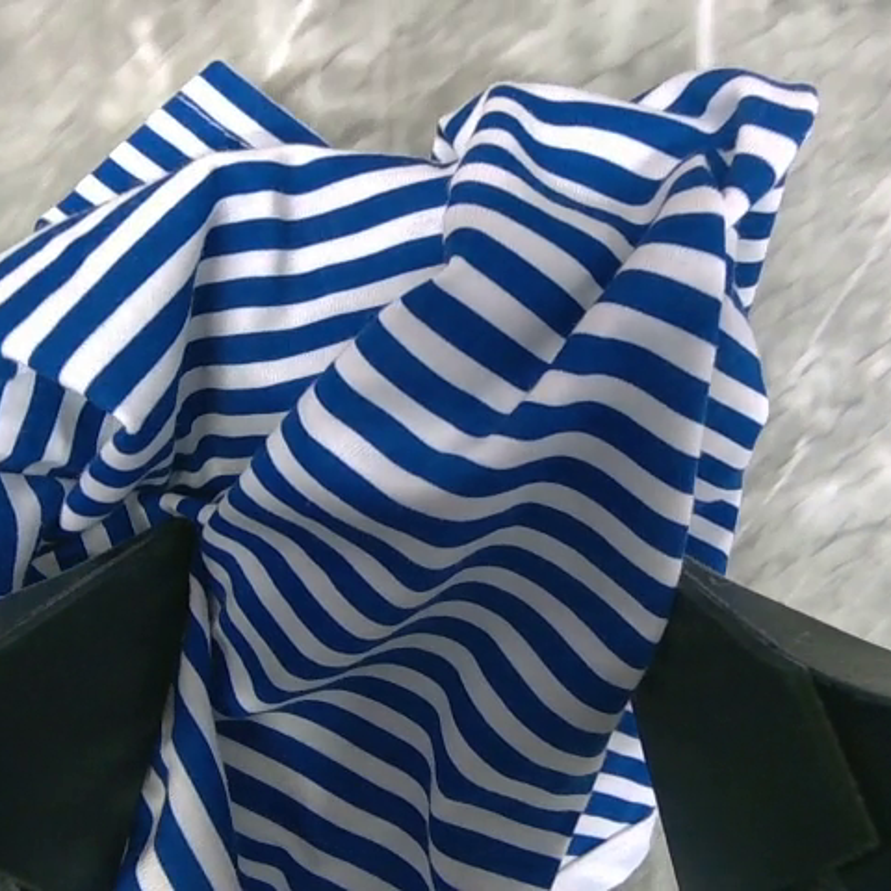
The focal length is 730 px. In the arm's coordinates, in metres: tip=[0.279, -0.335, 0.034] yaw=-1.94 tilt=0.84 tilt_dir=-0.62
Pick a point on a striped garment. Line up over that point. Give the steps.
Striped garment: at (448, 398)
Going straight down, the gripper lands at: (397, 536)
Offset right in the picture ≈ -0.001 m
Offset up in the picture ≈ 0.028 m
Picture right, in the arm's axes = (cos(yaw), sin(yaw)) = (cos(-1.94), sin(-1.94)) = (-0.361, -0.933)
Picture up, in the arm's axes = (-sin(yaw), cos(yaw)) = (0.933, -0.361)
Move = offset right * picture right + offset up * picture up = -0.001 * (-0.361, -0.933) + 0.028 * (0.933, -0.361) = (0.026, -0.009) m
New position = tip + move = (0.279, -0.335) + (0.026, -0.009) = (0.305, -0.344) m
Distance to move = sqrt(0.026^2 + (-0.009)^2) = 0.028 m
Lined up before moving (within 0.02 m)? 0.028 >= 0.02, so no
